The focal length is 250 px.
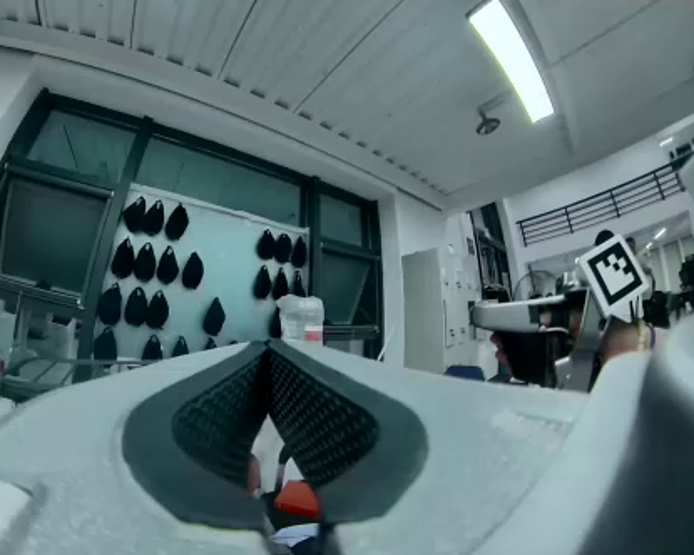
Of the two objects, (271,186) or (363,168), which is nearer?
(271,186)

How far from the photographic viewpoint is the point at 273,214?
89.04 inches

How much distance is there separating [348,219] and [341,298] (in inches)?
36.62

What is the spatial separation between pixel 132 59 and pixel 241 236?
5.482 ft

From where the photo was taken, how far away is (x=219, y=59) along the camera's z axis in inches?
47.42

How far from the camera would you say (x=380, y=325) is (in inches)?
113.74

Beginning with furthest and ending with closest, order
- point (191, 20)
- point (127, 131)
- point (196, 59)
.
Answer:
point (127, 131) → point (196, 59) → point (191, 20)

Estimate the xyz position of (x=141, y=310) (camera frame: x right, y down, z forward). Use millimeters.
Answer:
(-1300, 287, 1319)

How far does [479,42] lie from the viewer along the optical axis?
1.338 metres

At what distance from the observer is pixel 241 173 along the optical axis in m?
2.044

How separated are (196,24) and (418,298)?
298.7 cm

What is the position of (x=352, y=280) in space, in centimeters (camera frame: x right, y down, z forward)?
(5.5, 2.9, 284.2)

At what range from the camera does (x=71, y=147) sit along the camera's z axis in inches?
38.62

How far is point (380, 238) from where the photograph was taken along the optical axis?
3.074 metres

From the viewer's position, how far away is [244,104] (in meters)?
1.581

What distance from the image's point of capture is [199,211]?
1684mm

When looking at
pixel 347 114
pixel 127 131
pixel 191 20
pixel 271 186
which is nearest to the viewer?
pixel 191 20

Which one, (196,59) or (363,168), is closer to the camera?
(196,59)

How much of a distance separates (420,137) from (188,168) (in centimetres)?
231.4

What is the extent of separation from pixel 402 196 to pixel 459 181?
988 mm

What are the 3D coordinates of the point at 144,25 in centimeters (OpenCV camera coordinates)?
(-121.5, -161.7, 74.9)

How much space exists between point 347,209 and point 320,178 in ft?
1.979

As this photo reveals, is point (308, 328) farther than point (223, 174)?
No
